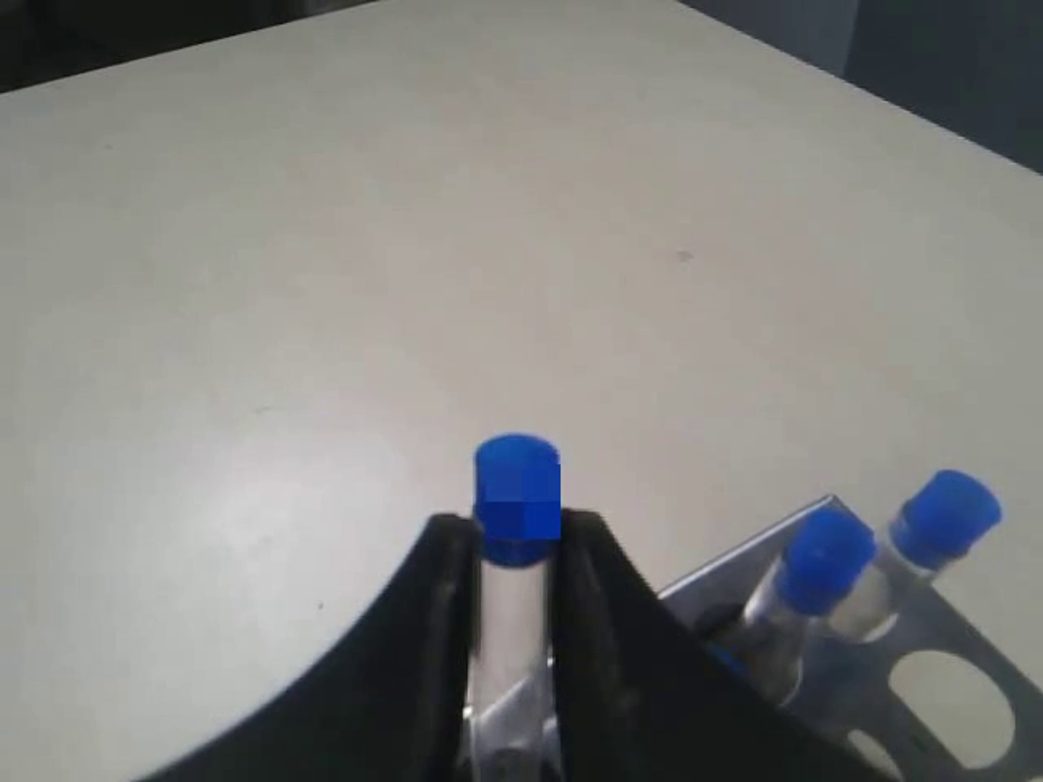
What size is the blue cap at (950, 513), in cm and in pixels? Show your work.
Actual span ≈ 1.8 cm
Opposite edges: (906, 555), (982, 484)
Apparent span = sqrt((982 - 906)^2 + (555 - 484)^2) = 104 px
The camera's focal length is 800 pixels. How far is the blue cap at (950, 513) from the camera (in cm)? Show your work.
Depth = focal length * actual span / apparent span = 800 * 1.8 / 104 = 13.8 cm
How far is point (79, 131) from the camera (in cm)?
51.5
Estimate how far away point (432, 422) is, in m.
0.317
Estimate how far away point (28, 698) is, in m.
0.245
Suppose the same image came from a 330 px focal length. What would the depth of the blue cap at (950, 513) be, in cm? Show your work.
Depth = focal length * actual span / apparent span = 330 * 1.8 / 104 = 5.7 cm
